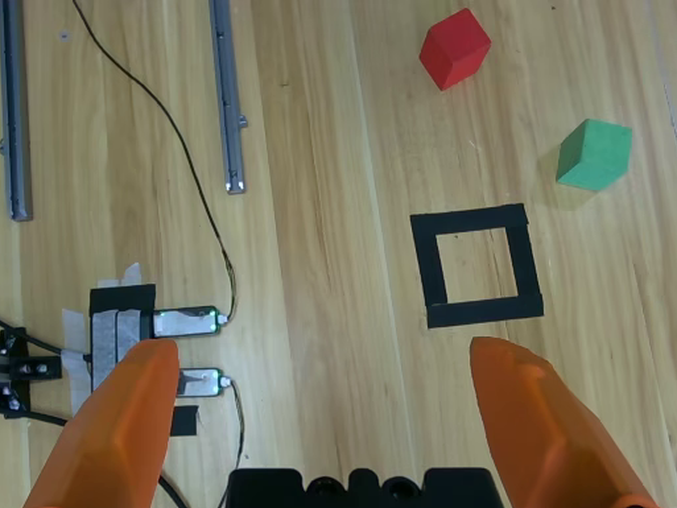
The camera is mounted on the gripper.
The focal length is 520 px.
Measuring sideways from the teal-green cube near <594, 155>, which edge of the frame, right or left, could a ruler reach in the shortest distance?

Right

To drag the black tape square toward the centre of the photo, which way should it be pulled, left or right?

Left

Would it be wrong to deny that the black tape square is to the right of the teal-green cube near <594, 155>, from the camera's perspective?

No

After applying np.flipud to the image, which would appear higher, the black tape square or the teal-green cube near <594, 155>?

The black tape square

